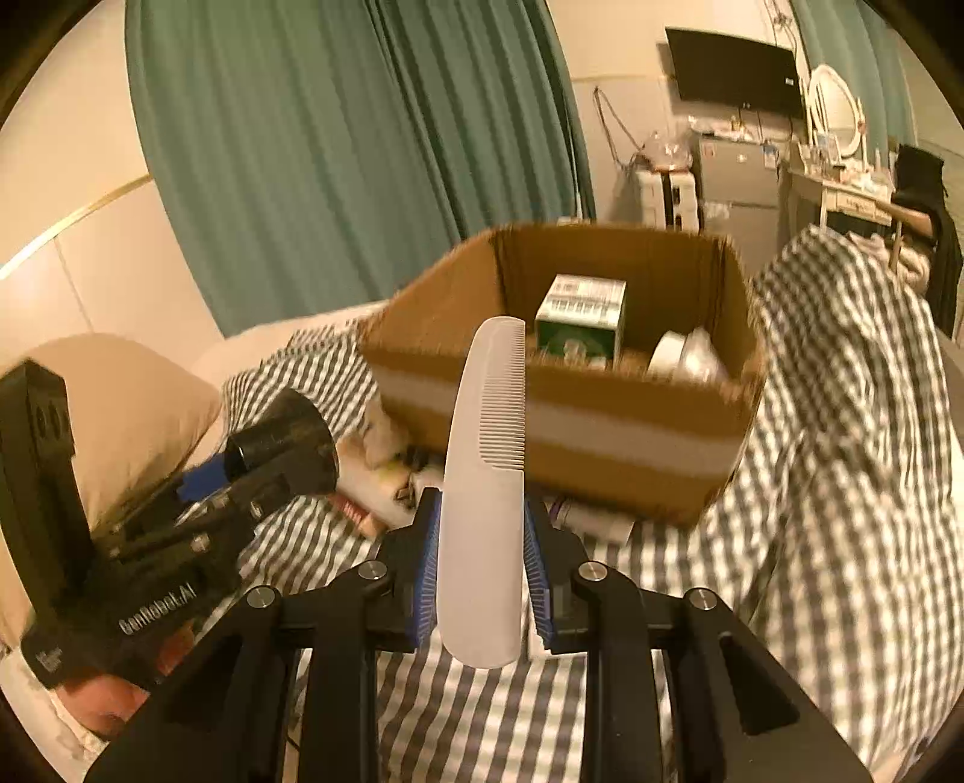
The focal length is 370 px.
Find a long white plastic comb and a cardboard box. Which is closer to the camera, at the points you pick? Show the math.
Long white plastic comb: pixel (483, 496), depth ≈ 11.5 cm
Cardboard box: pixel (617, 436), depth ≈ 20.3 cm
Depths: 11.5 < 20.3
Answer: long white plastic comb
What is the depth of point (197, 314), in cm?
76.6
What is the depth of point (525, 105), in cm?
150.9
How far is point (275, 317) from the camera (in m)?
1.093
